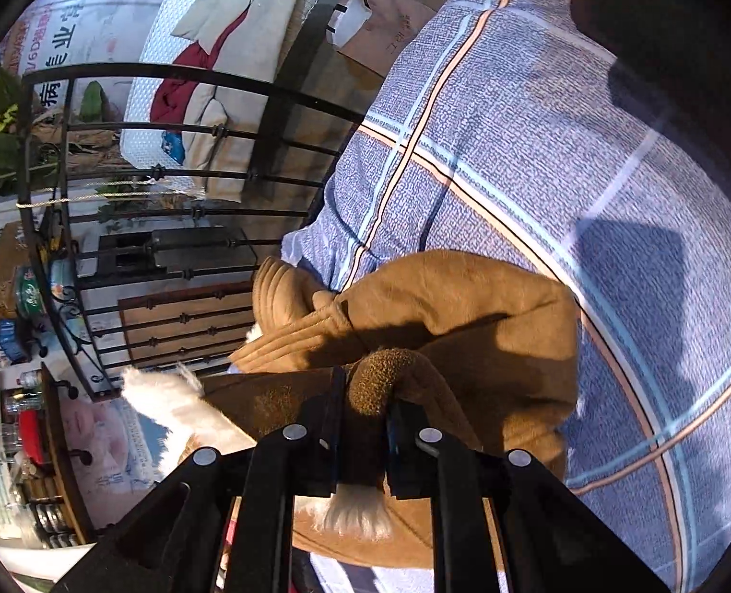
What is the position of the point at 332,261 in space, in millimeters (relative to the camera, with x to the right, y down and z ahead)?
(-34, -36, 307)

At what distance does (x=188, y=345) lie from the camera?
3.214ft

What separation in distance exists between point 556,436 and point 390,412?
13.8 centimetres

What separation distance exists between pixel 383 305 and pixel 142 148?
5.321ft

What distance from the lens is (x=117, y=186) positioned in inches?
49.60

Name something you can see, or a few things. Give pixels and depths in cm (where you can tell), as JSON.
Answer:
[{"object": "coat", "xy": [457, 296], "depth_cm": 18.5}, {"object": "bed", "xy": [553, 157], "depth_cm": 14.3}, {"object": "rail", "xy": [169, 214]}]

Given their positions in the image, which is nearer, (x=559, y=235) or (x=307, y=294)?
(x=559, y=235)

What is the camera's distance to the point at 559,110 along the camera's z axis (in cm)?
13.0

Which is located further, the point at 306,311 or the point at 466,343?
the point at 306,311

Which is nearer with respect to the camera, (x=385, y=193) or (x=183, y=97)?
(x=385, y=193)

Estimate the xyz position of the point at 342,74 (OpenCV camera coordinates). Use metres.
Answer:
(-0.081, -0.846, 0.886)

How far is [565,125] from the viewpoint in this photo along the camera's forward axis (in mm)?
130

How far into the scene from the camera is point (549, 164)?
14.6cm

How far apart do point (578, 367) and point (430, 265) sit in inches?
4.85

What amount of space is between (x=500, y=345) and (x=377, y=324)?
0.301 feet

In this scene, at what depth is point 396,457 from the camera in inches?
2.85

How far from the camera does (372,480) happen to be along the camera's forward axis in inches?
3.39

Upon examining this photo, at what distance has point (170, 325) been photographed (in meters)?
0.86
